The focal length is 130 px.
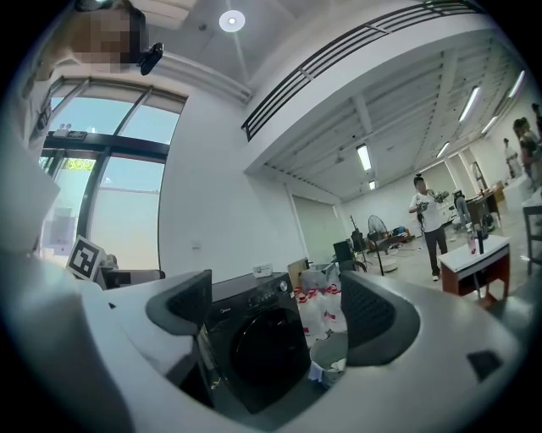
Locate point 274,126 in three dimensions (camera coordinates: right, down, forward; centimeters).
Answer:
(1.6, -123.4, 161.2)

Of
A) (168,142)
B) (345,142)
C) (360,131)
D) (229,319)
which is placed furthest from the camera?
(345,142)

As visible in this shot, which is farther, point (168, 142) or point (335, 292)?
point (168, 142)

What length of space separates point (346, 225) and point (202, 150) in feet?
17.451

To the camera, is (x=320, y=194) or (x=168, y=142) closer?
(x=168, y=142)

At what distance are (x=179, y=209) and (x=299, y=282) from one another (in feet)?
7.004

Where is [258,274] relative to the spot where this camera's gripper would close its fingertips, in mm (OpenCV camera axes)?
(-101, 389, 762)

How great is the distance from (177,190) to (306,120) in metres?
1.780

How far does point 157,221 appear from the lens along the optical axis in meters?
1.055

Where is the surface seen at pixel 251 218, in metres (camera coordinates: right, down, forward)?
(-0.339, 0.080, 1.905)

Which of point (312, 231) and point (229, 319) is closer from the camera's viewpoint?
point (229, 319)

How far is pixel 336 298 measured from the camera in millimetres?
1119

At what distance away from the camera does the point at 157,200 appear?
4.532ft

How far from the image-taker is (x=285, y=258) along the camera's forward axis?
210.5 cm

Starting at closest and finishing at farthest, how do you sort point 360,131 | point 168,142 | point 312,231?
point 168,142
point 360,131
point 312,231

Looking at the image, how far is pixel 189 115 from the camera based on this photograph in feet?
5.498

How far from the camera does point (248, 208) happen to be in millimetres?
1939

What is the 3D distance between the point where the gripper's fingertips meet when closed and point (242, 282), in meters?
0.838

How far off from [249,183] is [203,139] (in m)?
1.063

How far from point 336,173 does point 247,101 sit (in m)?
3.261

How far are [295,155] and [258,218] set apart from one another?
142.4 centimetres

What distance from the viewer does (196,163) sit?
1.555 m

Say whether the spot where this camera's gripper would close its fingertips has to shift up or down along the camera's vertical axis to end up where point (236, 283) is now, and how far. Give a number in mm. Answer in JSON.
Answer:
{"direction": "down", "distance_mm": 441}

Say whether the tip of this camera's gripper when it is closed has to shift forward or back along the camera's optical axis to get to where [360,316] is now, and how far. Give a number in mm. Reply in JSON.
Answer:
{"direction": "back", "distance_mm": 49}

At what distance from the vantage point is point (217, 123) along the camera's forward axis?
2.081 meters

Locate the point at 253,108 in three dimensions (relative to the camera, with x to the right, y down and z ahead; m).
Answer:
(-0.496, -2.598, 2.634)

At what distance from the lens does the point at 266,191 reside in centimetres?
237.5
